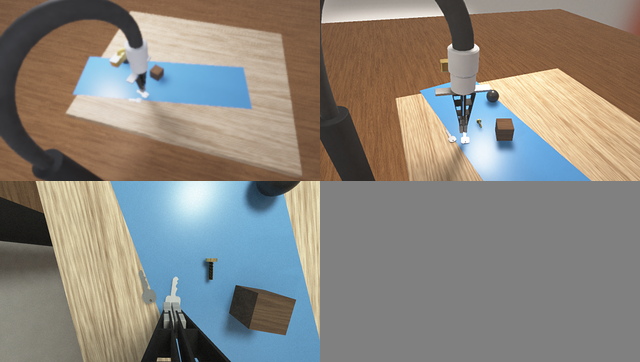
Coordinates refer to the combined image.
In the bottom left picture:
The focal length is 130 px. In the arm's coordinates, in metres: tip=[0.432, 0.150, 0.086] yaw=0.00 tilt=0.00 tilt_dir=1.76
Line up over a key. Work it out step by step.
Key: at (173, 292)
Where the gripper would land: (169, 300)
Offset right in the picture ≈ 0.006 m
Offset up in the picture ≈ 0.011 m
Picture right, in the arm's axes = (cos(yaw), sin(yaw)) = (cos(0.00), sin(0.00)) = (1.000, 0.000)
Picture up, in the arm's axes = (-sin(yaw), cos(yaw)) = (0.000, 1.000)
Move = offset right × picture right + offset up × picture up = 0.006 × (1.000, 0.000) + 0.011 × (0.000, 1.000) = (0.006, 0.011) m
Target = tip + move = (0.432, 0.150) + (0.006, 0.011) = (0.438, 0.161) m
Distance to move = √(0.006² + 0.011²) = 0.013 m
Already lined up (within 0.02 m)? 0.013 < 0.02, so yes
